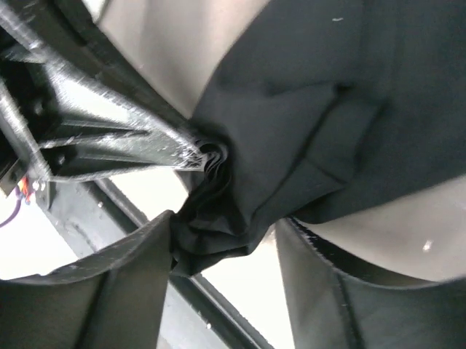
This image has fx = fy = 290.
Right now, the black cloth near <333, 103> is 7.5 cm from the gripper tips.
